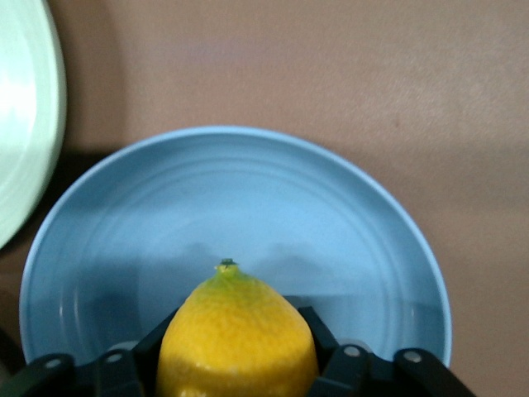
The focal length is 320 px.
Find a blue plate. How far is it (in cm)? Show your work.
Pixel: (183, 200)
Edge pixels: (32, 244), (427, 245)
Apparent size = sqrt((427 - 32)**2 + (245 - 244)**2) = 395 px
Physical size ~ 17.0 cm
Distance from the camera = focal length * physical size / apparent size = 320 * 17.0 / 395 = 13.8 cm
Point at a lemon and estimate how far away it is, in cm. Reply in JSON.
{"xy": [235, 341], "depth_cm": 9.8}
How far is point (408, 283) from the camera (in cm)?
14.3
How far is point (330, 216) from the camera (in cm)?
14.6
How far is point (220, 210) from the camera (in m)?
0.152
